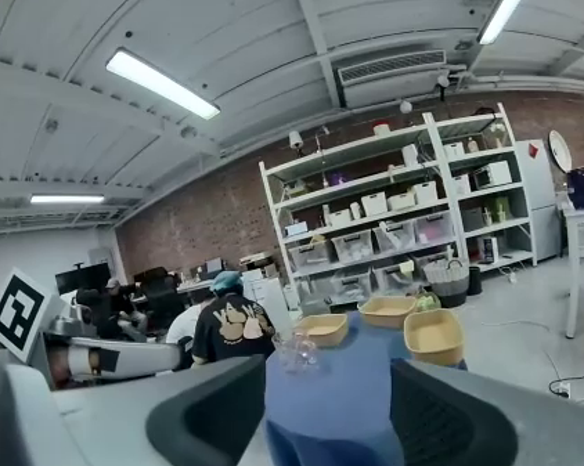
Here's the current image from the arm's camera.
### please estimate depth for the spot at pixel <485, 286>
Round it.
5 feet.

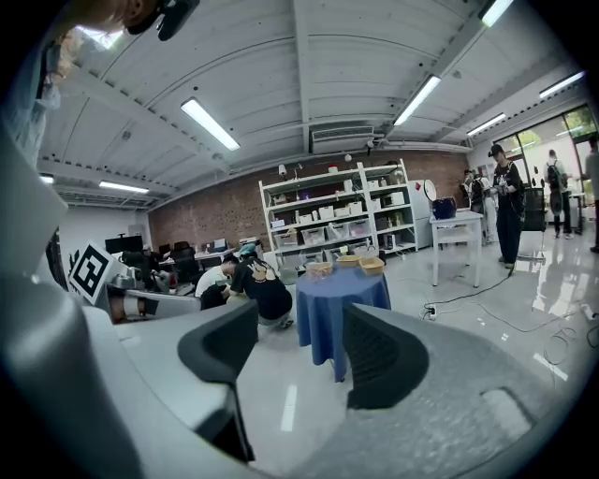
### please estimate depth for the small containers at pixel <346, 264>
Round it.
3 feet.

